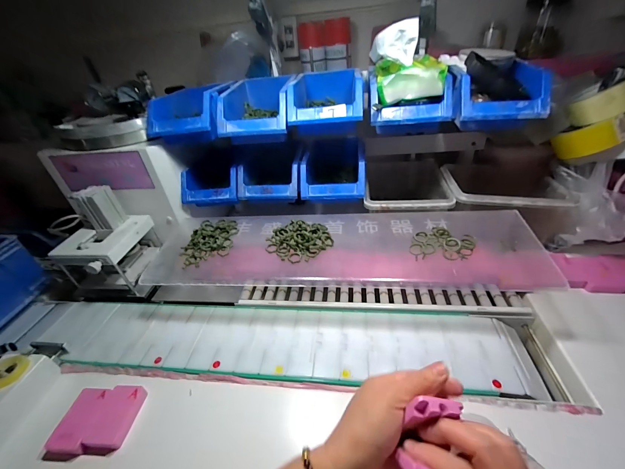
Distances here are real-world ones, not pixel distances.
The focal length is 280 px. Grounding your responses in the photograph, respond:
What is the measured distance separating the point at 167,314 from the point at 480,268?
565 mm

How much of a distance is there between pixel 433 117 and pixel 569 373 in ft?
1.317

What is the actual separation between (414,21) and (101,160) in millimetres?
591

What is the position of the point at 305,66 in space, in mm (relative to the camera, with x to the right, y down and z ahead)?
(-18, -428, 717)

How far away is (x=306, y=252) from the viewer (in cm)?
45.3

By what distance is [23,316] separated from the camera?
54.7cm

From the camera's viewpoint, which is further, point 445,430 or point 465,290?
point 465,290

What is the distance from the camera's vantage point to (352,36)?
2.430 ft

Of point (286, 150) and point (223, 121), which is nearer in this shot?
point (223, 121)

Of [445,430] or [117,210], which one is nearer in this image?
[445,430]

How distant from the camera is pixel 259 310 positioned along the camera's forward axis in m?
0.487

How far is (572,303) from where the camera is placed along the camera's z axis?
0.439 meters

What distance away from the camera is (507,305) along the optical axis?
0.456 m

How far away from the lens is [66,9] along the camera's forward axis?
1.794 feet

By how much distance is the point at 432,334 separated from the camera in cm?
41.9

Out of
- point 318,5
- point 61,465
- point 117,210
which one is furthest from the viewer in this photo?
point 318,5

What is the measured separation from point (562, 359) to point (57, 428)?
0.667 meters

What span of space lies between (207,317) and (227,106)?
1.206 ft

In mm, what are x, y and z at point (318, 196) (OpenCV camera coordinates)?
(11, -73, 538)

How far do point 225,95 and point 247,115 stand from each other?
0.257 feet

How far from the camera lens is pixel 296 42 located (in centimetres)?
72.8

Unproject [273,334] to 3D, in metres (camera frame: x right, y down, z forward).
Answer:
(-0.062, 0.159, 0.449)

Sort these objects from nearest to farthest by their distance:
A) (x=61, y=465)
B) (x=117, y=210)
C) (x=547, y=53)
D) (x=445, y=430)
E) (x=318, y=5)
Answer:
(x=445, y=430), (x=61, y=465), (x=117, y=210), (x=547, y=53), (x=318, y=5)
